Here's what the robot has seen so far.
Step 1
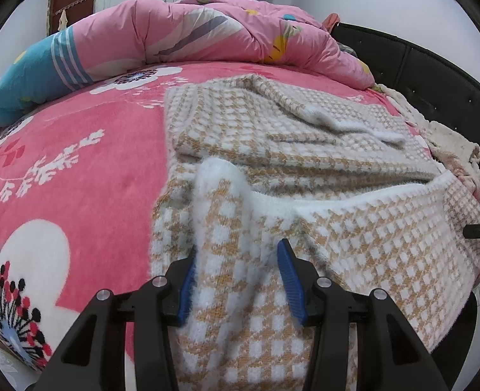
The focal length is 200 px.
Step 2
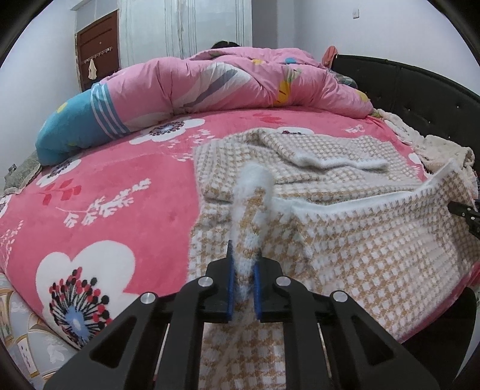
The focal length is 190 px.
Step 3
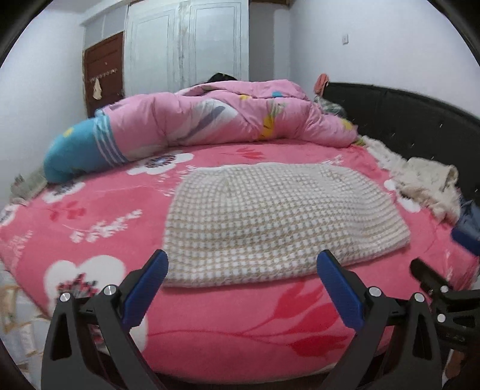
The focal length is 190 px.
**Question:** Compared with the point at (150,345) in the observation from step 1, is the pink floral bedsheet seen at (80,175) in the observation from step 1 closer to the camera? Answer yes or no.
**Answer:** No

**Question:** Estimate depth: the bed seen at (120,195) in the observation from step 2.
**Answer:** 10.2 inches, roughly.

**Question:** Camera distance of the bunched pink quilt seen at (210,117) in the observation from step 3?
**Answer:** Roughly 27.0 inches.

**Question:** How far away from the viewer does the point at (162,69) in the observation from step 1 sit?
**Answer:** Its depth is about 17.2 inches.

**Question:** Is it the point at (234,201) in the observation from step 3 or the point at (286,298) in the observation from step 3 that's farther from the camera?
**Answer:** The point at (234,201) in the observation from step 3 is more distant.

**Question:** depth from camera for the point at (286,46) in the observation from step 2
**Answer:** Roughly 76.9 inches from the viewpoint.

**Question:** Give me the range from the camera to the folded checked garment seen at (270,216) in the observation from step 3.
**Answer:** Estimated at 10.9 inches.

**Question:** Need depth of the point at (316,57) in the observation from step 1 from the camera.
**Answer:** Somewhere near 22.6 inches.

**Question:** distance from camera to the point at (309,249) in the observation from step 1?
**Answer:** About 4.4 inches.

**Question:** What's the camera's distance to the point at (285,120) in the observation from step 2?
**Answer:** It's roughly 21.6 inches from the lens.

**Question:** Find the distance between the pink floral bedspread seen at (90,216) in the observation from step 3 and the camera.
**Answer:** Depth: 13.2 inches.

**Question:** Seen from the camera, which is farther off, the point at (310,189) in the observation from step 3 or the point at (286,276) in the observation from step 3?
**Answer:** Farther: the point at (310,189) in the observation from step 3

